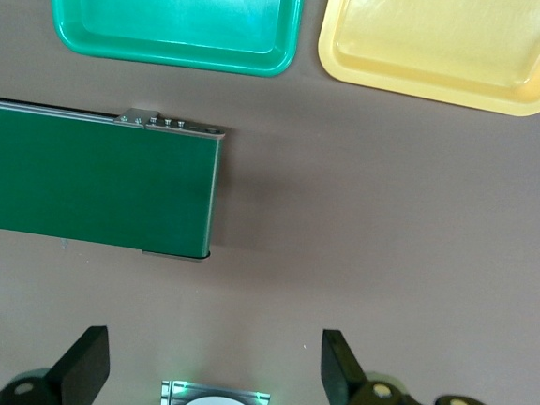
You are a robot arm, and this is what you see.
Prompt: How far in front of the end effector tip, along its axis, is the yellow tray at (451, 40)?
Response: 0.241 meters

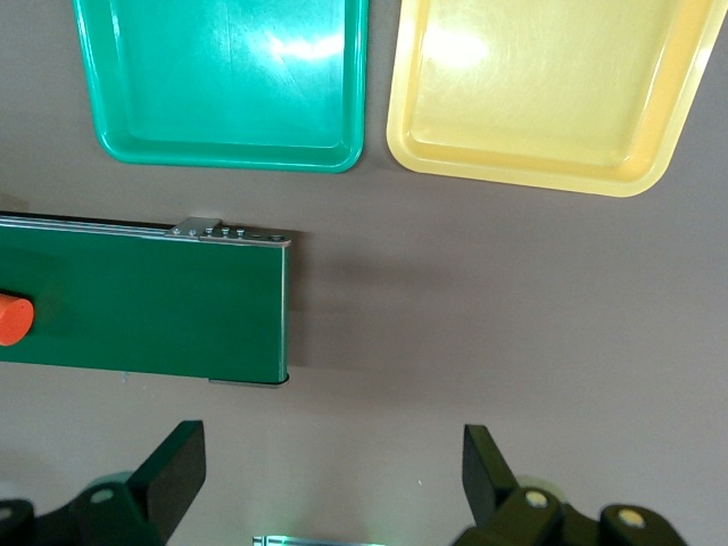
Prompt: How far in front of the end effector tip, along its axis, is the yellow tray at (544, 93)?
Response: 0.267 meters

